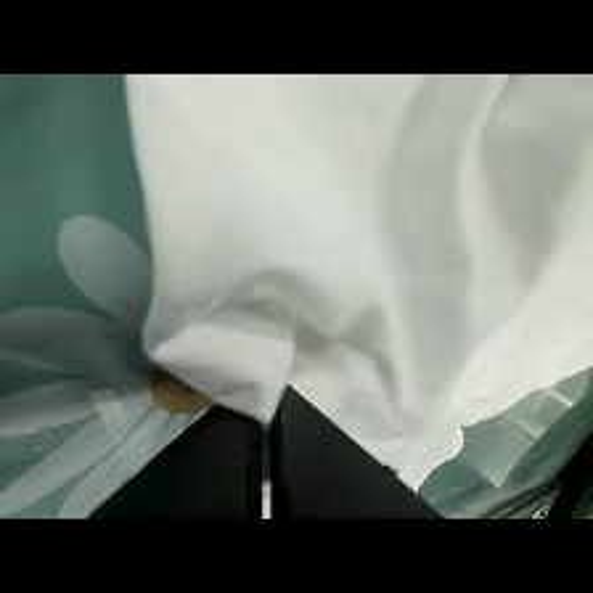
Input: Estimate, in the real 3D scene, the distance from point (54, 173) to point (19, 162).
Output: 0.006 m
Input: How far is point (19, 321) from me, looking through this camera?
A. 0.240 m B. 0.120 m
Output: B.
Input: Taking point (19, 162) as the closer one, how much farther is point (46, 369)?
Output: 0.027 m
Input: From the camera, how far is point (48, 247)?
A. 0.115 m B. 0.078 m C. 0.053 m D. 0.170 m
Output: A.
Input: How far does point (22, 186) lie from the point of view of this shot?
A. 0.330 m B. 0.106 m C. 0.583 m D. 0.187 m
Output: B.
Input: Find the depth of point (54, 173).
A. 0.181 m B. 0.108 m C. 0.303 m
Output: B.
